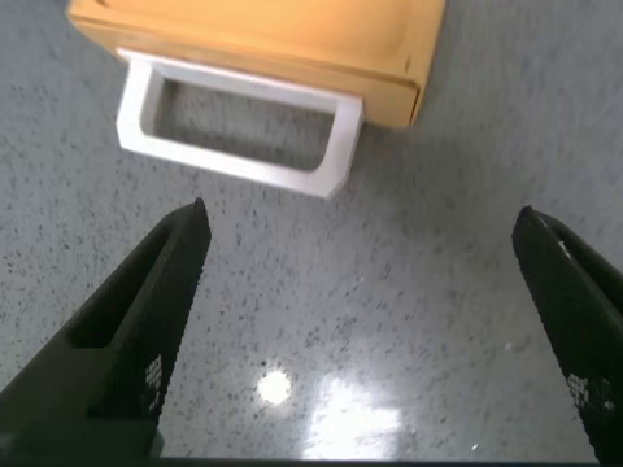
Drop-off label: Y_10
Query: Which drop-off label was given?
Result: The drop-off label is Y_10.
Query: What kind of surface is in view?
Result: Grey speckled, shiny surface
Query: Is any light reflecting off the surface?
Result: Yes, there are bright reflections near the bottom of the view.
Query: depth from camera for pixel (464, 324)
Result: Around 265 mm
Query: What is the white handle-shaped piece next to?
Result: It's right next to the edge of the orange-yellow boxy object.
